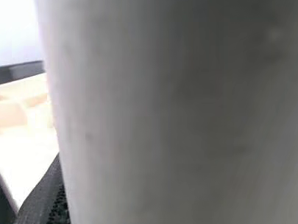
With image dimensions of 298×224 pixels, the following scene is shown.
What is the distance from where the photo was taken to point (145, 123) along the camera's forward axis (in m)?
0.047

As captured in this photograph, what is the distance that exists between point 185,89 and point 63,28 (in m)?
0.021

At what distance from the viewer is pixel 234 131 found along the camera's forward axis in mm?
48

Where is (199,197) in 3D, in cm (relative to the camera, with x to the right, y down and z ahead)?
(0.9, 1.5, 5.3)

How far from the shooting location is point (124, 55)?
43mm

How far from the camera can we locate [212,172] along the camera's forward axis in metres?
0.051

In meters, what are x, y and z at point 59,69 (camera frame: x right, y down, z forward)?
(-0.015, -0.007, 0.049)

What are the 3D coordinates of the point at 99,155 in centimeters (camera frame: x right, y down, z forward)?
(-0.9, 0.8, 5.3)

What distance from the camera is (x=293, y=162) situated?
55 mm

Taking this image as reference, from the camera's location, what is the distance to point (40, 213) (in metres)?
0.063

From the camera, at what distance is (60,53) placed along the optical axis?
0.048m

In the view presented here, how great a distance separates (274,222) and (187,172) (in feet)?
0.079

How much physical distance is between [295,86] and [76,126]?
0.120ft

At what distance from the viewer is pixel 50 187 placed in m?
0.070

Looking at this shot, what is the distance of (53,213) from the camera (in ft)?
0.209
